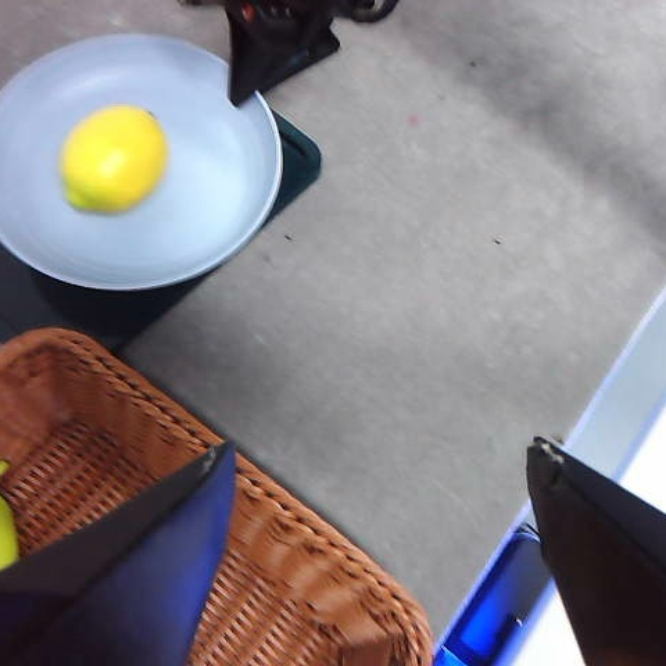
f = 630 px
### Sideways adjustment for the tray at [14, 299] (millimetres)? A rough figure will do.
255 left

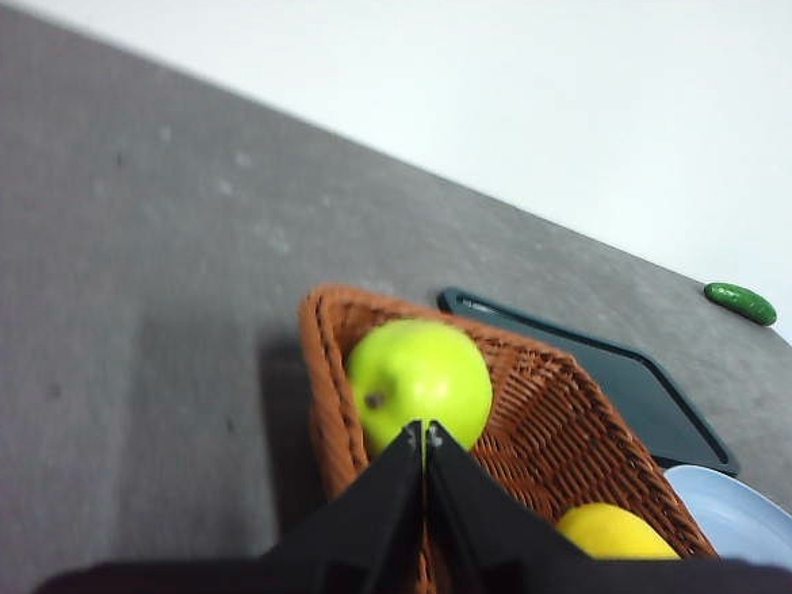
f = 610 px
### Sideways adjustment for the green apple at [412, 370] (millimetres)? A rough figure will do.
5 left

